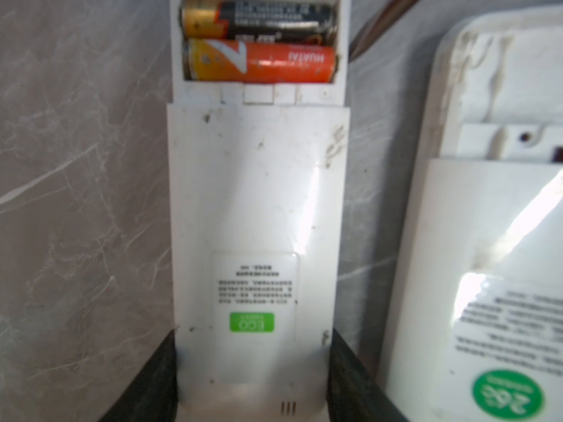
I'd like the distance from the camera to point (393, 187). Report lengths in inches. It's roughly 3.4 inches from the lens.
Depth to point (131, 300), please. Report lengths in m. Its depth is about 0.125 meters.
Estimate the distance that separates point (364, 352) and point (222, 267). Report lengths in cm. About 6.6 centimeters.
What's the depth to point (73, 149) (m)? That's 0.117 meters.
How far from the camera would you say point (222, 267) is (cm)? Roughly 7.5 centimeters.
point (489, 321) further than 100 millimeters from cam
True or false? false
